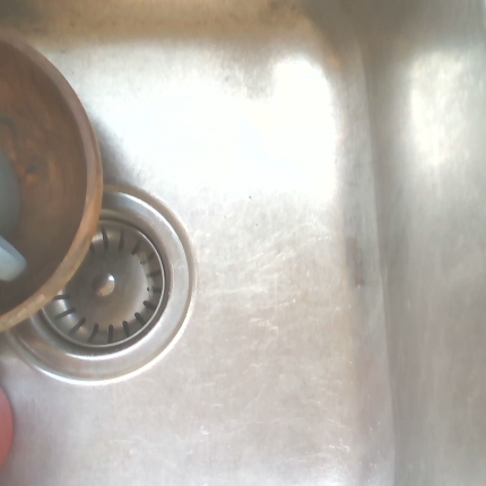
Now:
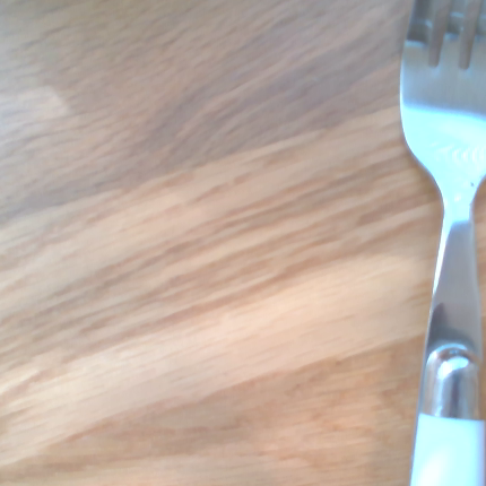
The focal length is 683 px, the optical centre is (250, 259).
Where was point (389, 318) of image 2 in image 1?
out of view
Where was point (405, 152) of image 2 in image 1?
out of view
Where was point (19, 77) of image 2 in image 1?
out of view
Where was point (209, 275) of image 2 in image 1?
out of view
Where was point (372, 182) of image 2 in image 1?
out of view
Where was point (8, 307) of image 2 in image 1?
out of view
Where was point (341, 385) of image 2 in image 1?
out of view
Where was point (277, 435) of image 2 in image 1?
out of view
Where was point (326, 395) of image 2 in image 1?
out of view
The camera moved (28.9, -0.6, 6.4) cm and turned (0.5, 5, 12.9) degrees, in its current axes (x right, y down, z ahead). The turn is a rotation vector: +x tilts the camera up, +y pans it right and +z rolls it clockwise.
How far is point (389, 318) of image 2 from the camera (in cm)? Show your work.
In image 1: out of view, so can't triangulate
Depth by eye ≈ 14.9 cm
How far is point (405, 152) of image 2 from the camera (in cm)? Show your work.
In image 1: out of view, so can't triangulate
Depth by eye ≈ 15.1 cm
